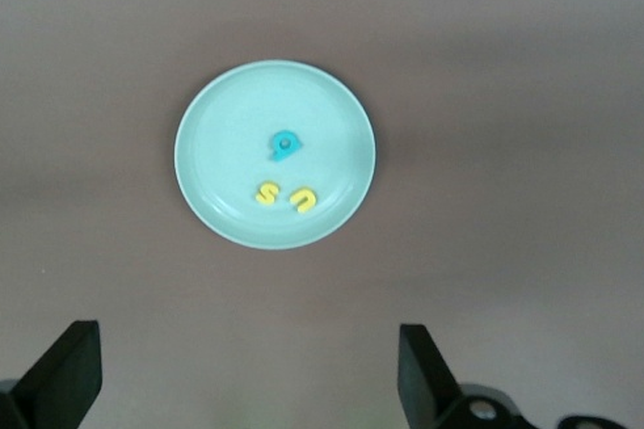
From this photo, how wide is the blue plate, in centimeters? Round it. Write numbers in words. -> Twenty centimetres
